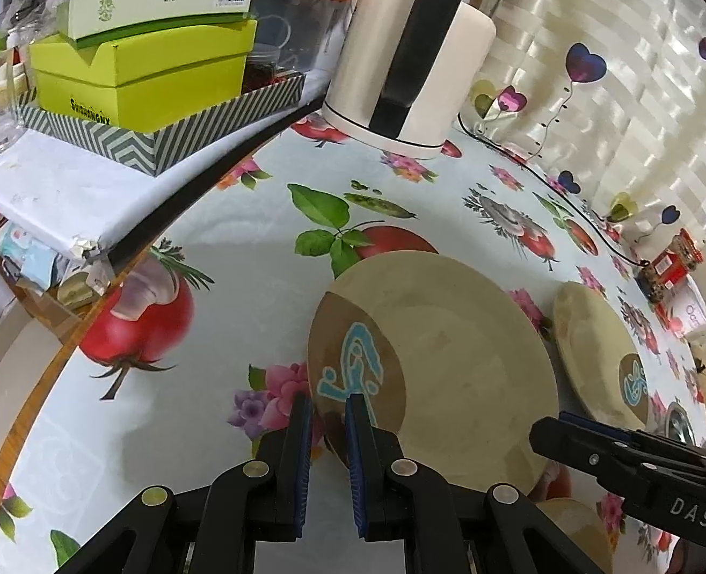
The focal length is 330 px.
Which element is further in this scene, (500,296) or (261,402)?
(500,296)

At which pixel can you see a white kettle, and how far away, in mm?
(414,52), 188 mm

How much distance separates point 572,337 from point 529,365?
7.7 cm

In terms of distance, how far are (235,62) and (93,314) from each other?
25.6 cm

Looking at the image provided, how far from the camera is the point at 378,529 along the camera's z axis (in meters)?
0.059

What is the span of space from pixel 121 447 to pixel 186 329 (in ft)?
0.209

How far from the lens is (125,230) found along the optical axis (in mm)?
177

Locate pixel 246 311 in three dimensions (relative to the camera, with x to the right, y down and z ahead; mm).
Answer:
(-53, 12, 158)

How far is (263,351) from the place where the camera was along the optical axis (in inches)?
5.83

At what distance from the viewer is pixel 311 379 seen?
130 millimetres

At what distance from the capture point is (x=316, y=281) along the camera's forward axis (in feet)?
0.599

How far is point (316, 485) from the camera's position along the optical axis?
4.66 inches

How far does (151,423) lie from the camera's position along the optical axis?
0.364ft

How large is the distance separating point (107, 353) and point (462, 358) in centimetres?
18.1

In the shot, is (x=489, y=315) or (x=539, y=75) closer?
(x=489, y=315)

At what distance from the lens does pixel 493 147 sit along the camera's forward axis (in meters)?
0.465

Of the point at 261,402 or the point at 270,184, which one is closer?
the point at 261,402

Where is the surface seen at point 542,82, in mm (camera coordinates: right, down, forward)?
(290, -315, 368)
